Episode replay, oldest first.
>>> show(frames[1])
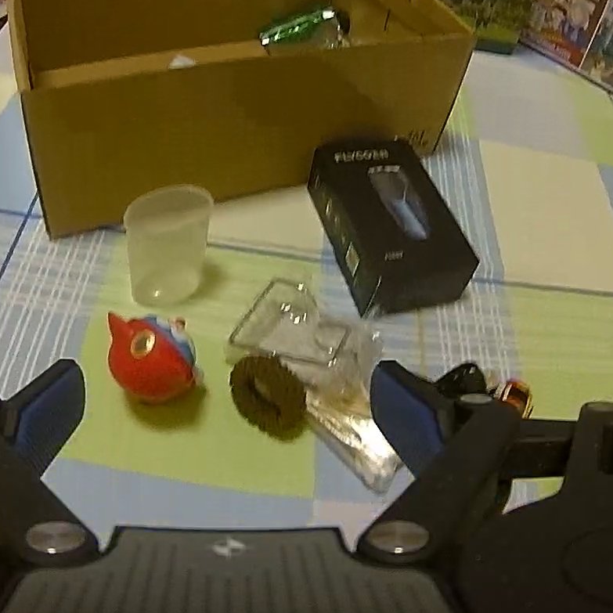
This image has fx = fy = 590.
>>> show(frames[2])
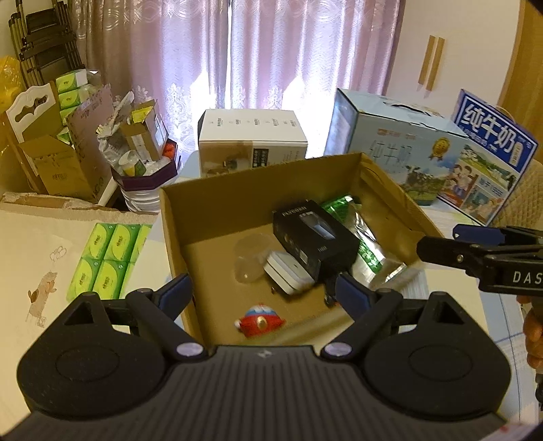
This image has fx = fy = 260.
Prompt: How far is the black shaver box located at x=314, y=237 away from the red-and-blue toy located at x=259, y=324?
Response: ~14.8 cm

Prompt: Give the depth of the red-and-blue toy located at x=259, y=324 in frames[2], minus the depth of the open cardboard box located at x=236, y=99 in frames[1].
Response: -10.2 cm

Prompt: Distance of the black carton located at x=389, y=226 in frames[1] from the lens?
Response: ~37.5 cm

